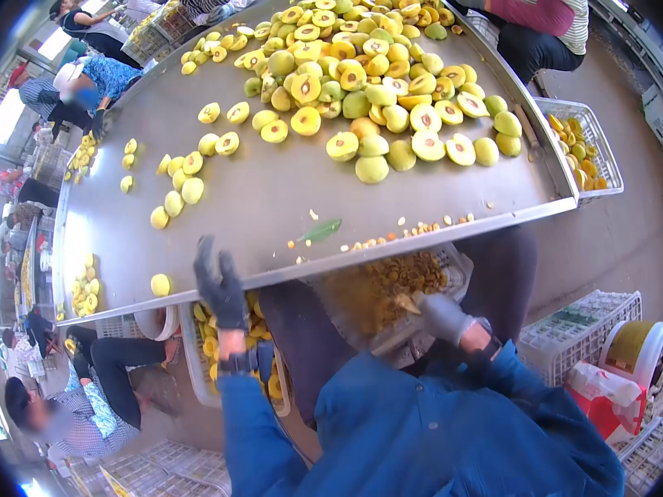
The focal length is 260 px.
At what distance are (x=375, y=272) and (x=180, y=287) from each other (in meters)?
0.558

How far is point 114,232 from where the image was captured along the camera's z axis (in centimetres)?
68.0

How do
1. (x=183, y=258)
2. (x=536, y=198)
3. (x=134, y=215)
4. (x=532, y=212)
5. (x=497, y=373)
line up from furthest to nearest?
(x=134, y=215) → (x=183, y=258) → (x=536, y=198) → (x=532, y=212) → (x=497, y=373)

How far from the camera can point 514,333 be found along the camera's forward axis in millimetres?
342

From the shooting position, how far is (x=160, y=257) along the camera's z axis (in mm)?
608

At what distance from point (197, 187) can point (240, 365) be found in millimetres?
454

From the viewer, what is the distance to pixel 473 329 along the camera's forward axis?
0.354m

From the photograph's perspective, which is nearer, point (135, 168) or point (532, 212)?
point (532, 212)

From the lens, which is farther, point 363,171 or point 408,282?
point 408,282

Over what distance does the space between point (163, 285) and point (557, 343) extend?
1087 millimetres

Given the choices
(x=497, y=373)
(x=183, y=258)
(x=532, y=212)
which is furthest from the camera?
(x=183, y=258)

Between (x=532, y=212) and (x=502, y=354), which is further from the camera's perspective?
(x=532, y=212)

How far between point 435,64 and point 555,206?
40.6 cm

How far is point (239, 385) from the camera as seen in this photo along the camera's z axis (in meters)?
0.331

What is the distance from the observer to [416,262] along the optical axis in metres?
0.725

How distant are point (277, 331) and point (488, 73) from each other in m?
0.831

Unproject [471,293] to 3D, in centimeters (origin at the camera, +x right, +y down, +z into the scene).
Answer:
(26.3, 8.3, 42.4)

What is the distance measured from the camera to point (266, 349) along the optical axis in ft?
1.269

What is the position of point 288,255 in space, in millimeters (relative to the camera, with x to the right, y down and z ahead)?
(-84, 13, 502)

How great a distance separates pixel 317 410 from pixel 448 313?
312mm

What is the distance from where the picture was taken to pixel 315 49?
467 millimetres

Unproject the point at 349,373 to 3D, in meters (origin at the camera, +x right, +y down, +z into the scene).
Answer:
(0.033, 0.236, 0.443)

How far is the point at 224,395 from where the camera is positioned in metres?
0.323
